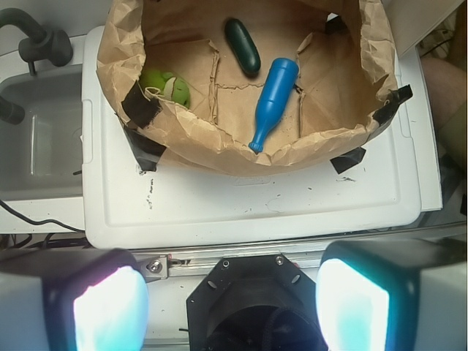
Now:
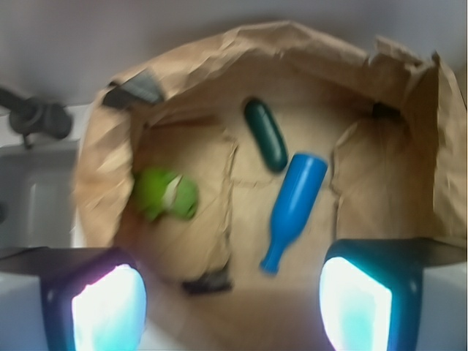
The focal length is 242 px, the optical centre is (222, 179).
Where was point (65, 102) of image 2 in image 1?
[67, 32]
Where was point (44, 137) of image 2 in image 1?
[48, 64]
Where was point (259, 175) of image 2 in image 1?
[238, 81]
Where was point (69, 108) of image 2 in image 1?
[70, 39]
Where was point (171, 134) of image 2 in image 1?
[165, 49]
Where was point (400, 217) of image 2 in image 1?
[348, 107]
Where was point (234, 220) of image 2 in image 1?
[220, 114]
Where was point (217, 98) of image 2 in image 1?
[203, 18]
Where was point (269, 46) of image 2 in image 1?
out of view
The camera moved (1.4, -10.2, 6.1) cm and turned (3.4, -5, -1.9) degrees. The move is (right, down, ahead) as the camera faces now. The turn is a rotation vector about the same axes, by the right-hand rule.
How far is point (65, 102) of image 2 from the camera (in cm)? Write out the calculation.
Same point in image 1: (67, 32)
Lens distortion: too large to triangulate
Depth ≈ 29.3 cm
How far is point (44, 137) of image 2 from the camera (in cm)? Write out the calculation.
Same point in image 1: (48, 64)
Lens distortion: too large to triangulate
Depth ≈ 30.4 cm
